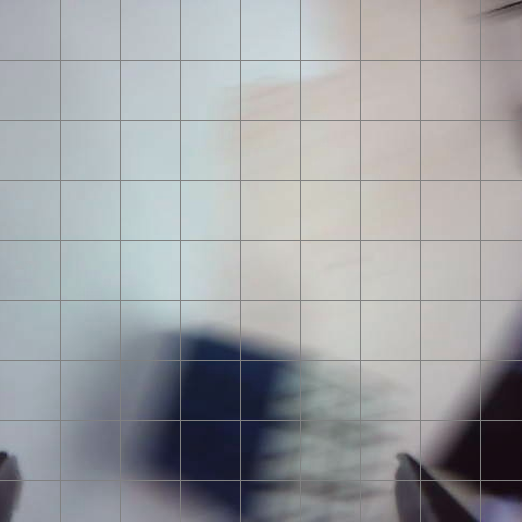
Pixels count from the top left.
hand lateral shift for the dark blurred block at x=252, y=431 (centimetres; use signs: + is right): 1.0
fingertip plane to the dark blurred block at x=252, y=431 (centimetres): 3.5
